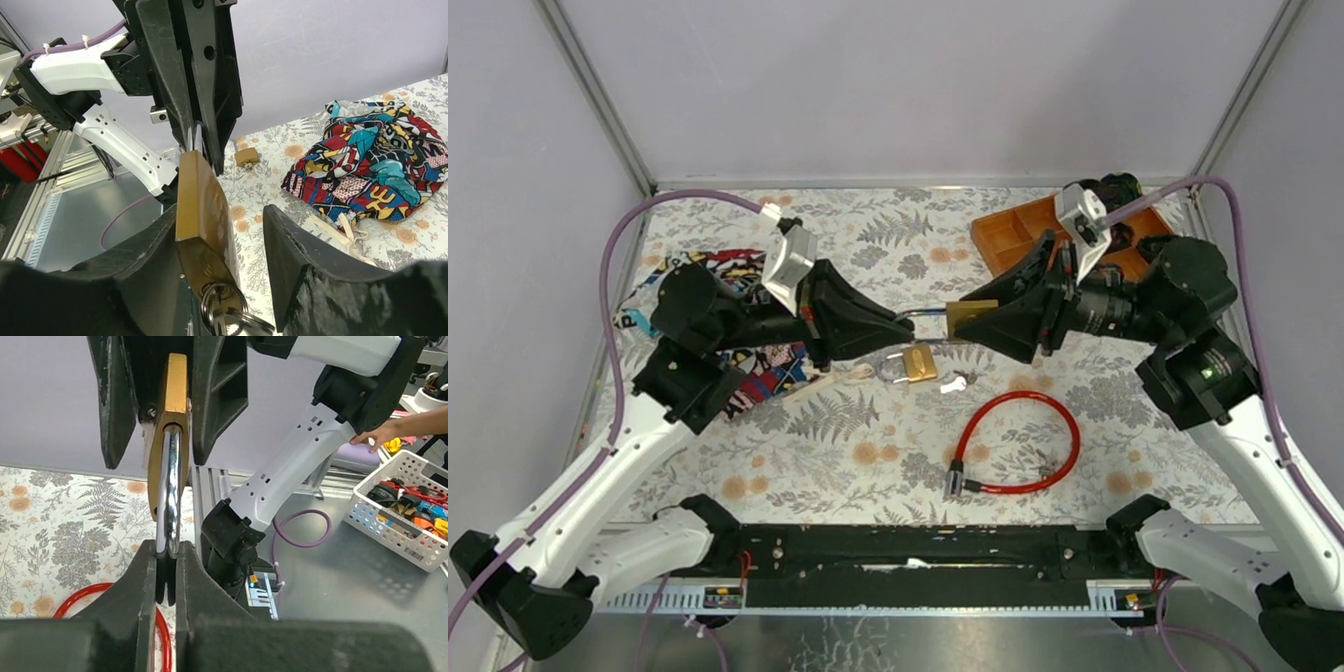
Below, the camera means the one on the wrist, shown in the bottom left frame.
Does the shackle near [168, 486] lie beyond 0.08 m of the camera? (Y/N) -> Y
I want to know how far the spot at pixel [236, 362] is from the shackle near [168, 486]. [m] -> Looks like 0.110 m.
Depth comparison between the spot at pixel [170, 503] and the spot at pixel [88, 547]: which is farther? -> The spot at pixel [88, 547] is more distant.
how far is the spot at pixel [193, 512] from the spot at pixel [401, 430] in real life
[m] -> Estimated: 0.599 m.
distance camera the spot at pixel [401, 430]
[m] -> I'd say 1.009 m.
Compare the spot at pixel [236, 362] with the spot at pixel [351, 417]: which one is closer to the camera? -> The spot at pixel [236, 362], by the look of it.
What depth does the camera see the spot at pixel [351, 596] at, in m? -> It's roughly 0.708 m from the lens.
